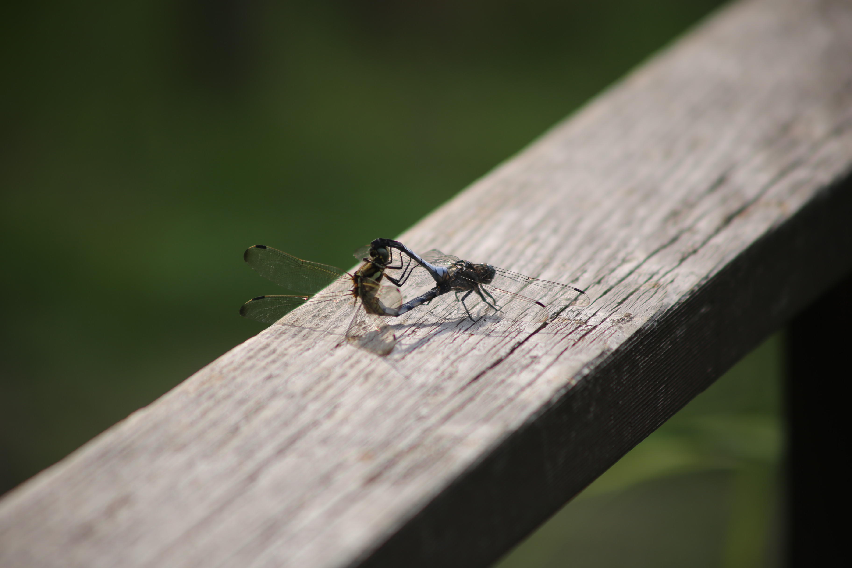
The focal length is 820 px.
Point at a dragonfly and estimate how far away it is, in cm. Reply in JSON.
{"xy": [483, 288], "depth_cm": 25.1}
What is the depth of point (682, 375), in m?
0.219
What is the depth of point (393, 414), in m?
0.187
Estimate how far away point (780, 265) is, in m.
0.249
